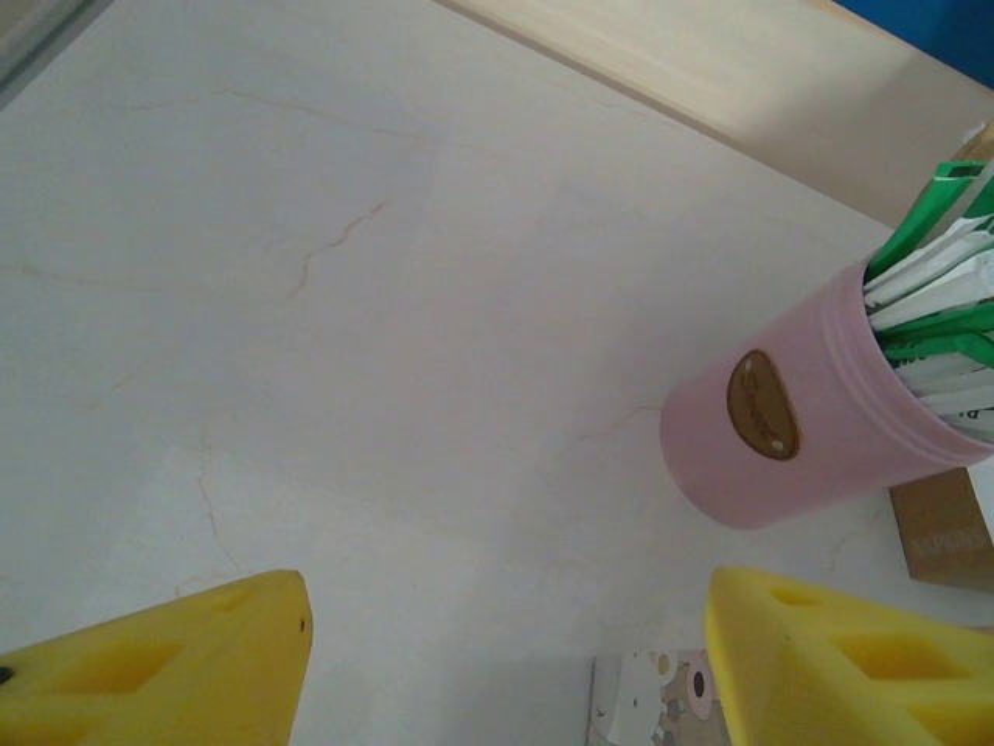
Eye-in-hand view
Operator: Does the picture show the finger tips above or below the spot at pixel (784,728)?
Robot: The finger tips appear above the spot at pixel (784,728) in the picture.
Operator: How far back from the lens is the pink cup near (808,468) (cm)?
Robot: Maybe 29.6 cm.
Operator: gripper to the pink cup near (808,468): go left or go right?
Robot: Confirmed: right.
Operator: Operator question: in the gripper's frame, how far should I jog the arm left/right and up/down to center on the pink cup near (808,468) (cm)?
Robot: Go 14.8 cm right and 9.8 cm down.
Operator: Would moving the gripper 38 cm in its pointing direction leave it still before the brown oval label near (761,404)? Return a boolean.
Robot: False
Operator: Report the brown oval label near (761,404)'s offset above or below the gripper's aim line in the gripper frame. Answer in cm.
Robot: It's 7.4 cm down in the gripper's frame.
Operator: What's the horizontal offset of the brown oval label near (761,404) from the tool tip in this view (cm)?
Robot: It comes to 12.9 cm right.
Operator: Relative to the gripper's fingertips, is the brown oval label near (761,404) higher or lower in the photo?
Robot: The brown oval label near (761,404) is higher in the photo.
